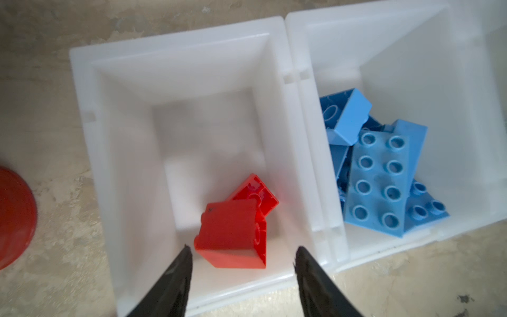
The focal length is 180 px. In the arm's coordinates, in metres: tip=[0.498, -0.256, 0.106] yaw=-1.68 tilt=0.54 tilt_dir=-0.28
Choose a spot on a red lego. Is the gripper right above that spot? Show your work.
Red lego: at (231, 233)
Spot straight below the gripper: (238, 240)
Error right in the image ≈ -0.004 m
Error up in the image ≈ 0.002 m
Image right, in the arm's axes = (cos(yaw), sin(yaw)) = (cos(-1.68), sin(-1.68)) = (-0.109, -0.994)
Image up, in the arm's axes = (-sin(yaw), cos(yaw)) = (0.994, -0.109)
Move = error right × image right + error up × image up = -0.004 × (-0.109, -0.994) + 0.002 × (0.994, -0.109) = (0.002, 0.004) m
New position = tip + move = (0.498, -0.256) + (0.002, 0.004) = (0.500, -0.252) m
Length of the move = √(0.002² + 0.004²) = 0.004 m
Lined up (within 0.02 m)? 0.004 < 0.02, so yes
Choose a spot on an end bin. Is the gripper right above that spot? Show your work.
End bin: at (88, 90)
Spot straight below the gripper: (238, 240)
Error right in the image ≈ -0.081 m
Error up in the image ≈ 0.082 m
Image right, in the arm's axes = (cos(yaw), sin(yaw)) = (cos(-1.68), sin(-1.68)) = (-0.109, -0.994)
Image up, in the arm's axes = (-sin(yaw), cos(yaw)) = (0.994, -0.109)
Move = error right × image right + error up × image up = -0.081 × (-0.109, -0.994) + 0.082 × (0.994, -0.109) = (0.090, 0.072) m
New position = tip + move = (0.498, -0.256) + (0.090, 0.072) = (0.588, -0.184) m
Length of the move = √(0.090² + 0.072²) = 0.115 m
Lined up (within 0.02 m)? 0.115 ≥ 0.02, so no
